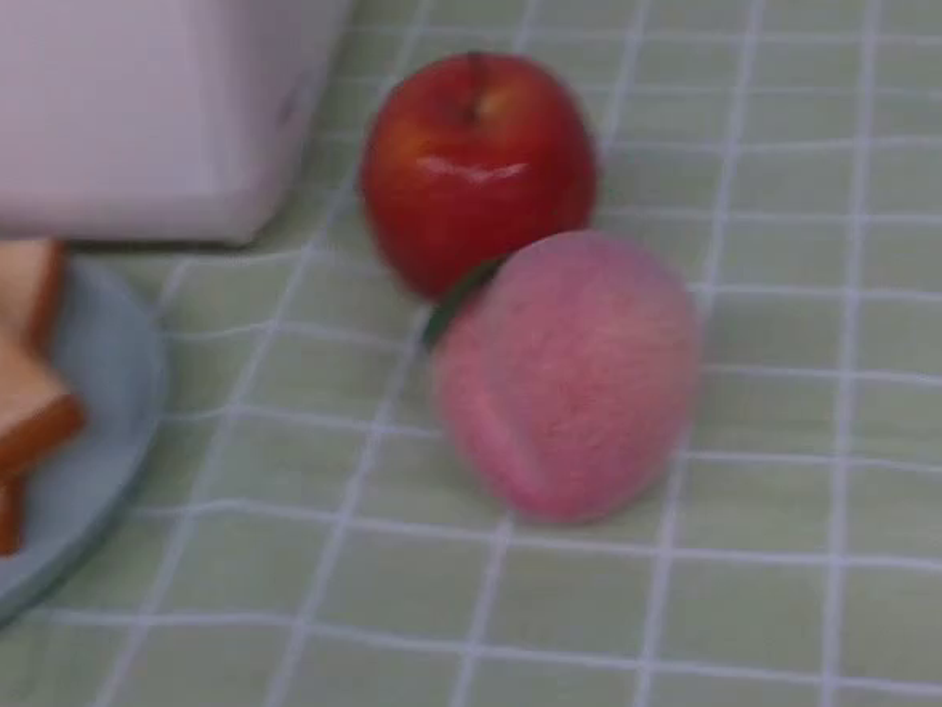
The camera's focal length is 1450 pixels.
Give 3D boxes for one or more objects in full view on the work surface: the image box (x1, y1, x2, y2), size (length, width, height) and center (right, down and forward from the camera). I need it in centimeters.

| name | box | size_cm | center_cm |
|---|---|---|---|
| pink peach | [433, 231, 702, 524] | [7.2, 5.2, 7.5] | [2.9, 1.6, 41.2] |

